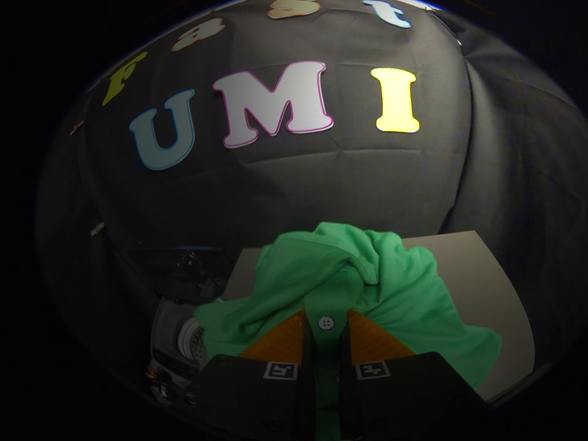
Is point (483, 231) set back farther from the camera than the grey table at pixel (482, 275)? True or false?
True.
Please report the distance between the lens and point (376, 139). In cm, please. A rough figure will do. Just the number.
59
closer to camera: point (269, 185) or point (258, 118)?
point (258, 118)
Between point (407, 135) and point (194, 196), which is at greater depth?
point (194, 196)
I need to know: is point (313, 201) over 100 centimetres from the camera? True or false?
False.
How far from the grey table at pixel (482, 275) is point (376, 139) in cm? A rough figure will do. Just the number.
58
